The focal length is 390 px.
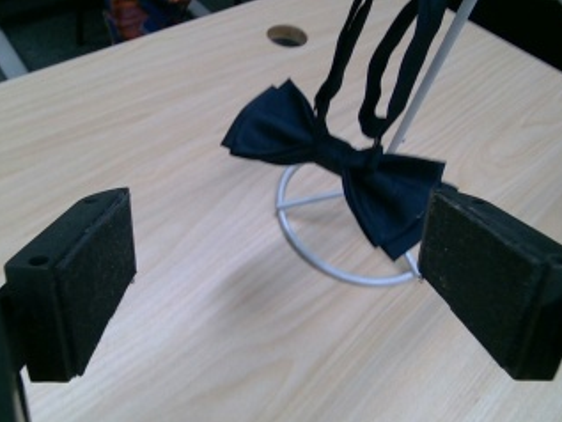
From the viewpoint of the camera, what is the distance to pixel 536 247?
0.250 feet

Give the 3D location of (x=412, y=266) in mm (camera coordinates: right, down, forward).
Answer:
(97, 42, 295)

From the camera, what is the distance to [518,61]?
0.52 m

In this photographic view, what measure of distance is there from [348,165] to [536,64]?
482mm

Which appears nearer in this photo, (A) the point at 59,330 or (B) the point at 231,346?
(A) the point at 59,330

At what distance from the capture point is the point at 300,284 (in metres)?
0.28

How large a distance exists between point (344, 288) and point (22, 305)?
0.24 meters

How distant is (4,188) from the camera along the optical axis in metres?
0.28

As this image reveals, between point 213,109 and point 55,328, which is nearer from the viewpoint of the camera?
point 55,328

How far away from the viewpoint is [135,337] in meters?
0.24

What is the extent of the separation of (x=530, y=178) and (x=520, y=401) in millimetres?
220

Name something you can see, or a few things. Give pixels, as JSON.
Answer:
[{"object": "dark navy fabric bow tie", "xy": [339, 165]}]

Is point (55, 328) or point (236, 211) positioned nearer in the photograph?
point (55, 328)

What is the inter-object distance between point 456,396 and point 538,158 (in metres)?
0.28

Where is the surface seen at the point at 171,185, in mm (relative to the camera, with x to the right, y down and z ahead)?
(-91, -21, 312)

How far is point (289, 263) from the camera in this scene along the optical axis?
11.33 inches

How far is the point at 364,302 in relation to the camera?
0.28 metres

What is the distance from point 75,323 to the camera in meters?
0.07
